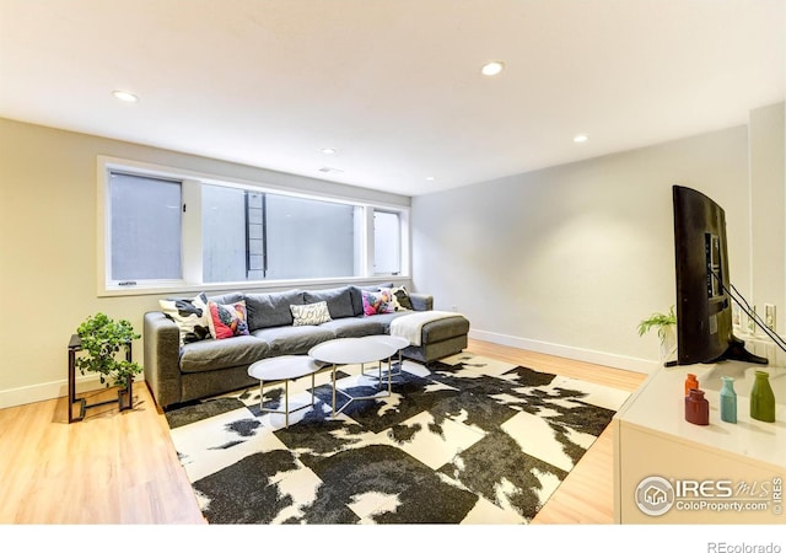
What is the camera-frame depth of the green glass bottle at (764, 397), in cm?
98.4
